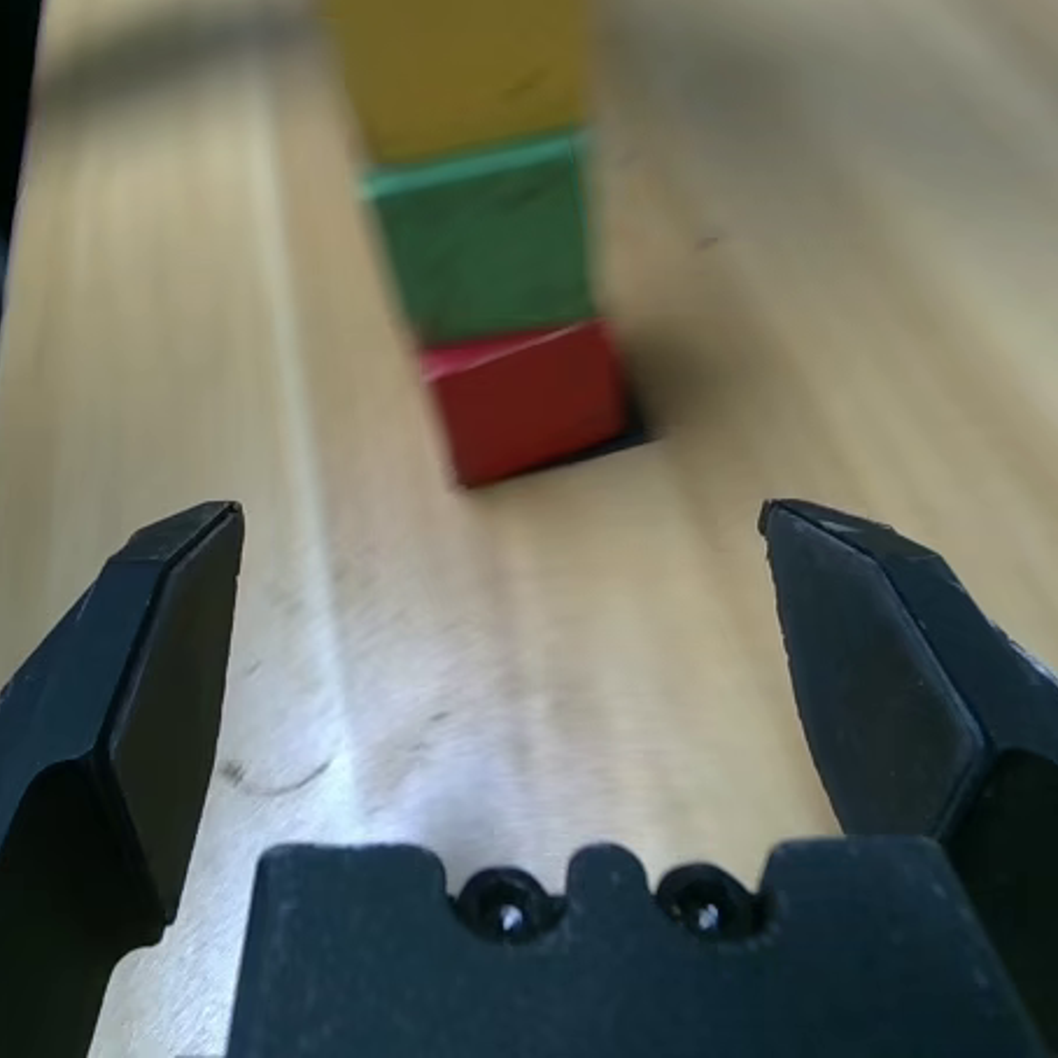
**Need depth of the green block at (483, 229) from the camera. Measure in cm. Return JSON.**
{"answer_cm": 16.0}

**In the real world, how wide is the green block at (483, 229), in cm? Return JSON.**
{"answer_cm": 3.5}

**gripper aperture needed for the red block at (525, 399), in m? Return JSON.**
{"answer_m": 0.038}

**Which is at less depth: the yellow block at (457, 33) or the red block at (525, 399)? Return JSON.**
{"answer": "yellow block"}

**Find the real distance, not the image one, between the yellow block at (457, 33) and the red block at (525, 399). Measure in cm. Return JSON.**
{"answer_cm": 7.5}

